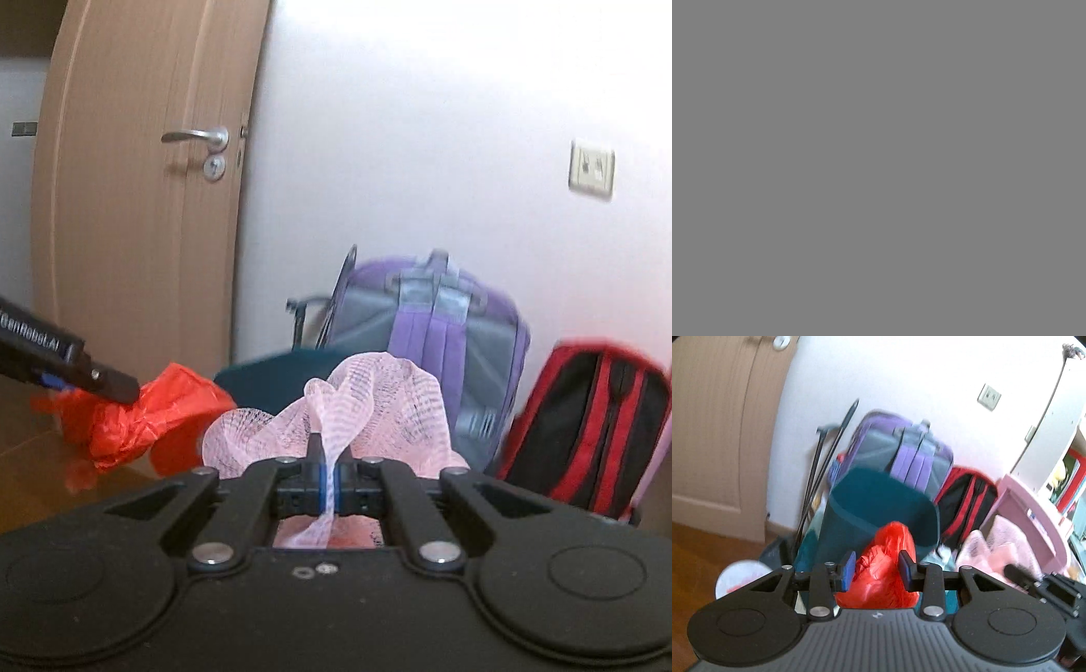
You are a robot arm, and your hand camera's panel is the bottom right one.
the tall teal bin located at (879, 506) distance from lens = 51.8cm.
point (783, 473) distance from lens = 74.8cm.
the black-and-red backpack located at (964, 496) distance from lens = 69.7cm.
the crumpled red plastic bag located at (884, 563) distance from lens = 13.4cm.
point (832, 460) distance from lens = 64.6cm.
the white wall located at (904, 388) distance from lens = 55.8cm.
